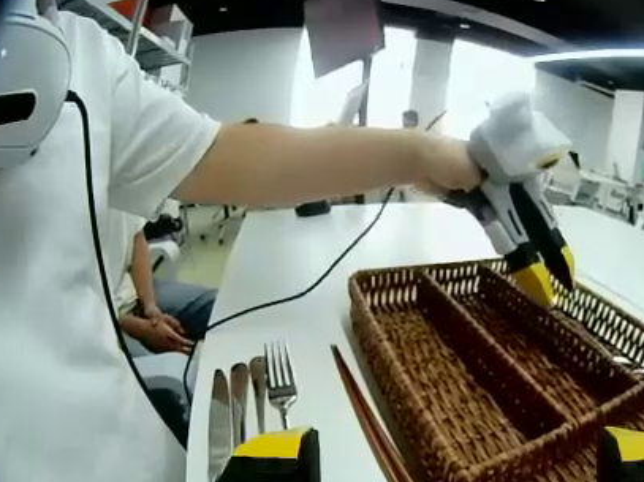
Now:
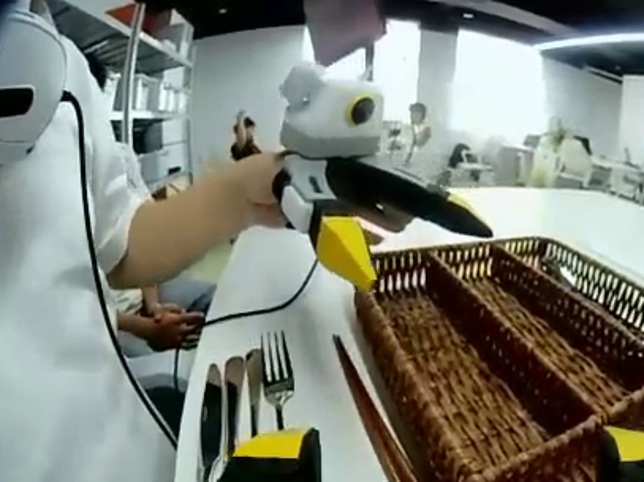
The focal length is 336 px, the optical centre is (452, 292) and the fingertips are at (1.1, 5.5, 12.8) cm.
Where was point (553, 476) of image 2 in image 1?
[530, 475]
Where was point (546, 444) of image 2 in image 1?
[524, 447]
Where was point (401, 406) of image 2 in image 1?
[396, 412]
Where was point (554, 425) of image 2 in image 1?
[531, 431]
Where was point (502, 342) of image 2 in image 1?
[487, 356]
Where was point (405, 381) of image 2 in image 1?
[401, 390]
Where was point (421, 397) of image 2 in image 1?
[416, 404]
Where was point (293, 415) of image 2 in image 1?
[296, 419]
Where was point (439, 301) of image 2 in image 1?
[428, 315]
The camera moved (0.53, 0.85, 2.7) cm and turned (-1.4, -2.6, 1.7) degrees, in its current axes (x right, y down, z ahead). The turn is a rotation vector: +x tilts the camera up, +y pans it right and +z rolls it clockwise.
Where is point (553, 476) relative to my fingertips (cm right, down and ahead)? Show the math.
Match in image 1: (530, 475)
Lens distortion: too large to triangulate
Depth ≈ 16.2 cm
Right of the camera ≈ 5.7 cm
Down from the camera ≈ 10.4 cm
Offset = (right, down, depth) - fingertips = (5.7, 10.4, 16.2) - (1.1, 5.5, 12.8) = (4.6, 4.9, 3.4) cm
Is that point where the fingertips would close? no
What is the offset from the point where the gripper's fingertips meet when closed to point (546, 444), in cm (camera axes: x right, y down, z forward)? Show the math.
Match in image 1: (524, 447)
Lens distortion: too large to triangulate
Depth ≈ 14.3 cm
Right of the camera ≈ 4.5 cm
Down from the camera ≈ 7.3 cm
Offset = (right, down, depth) - fingertips = (4.5, 7.3, 14.3) - (1.1, 5.5, 12.8) = (3.4, 1.8, 1.5) cm
Is that point where the fingertips would close? no
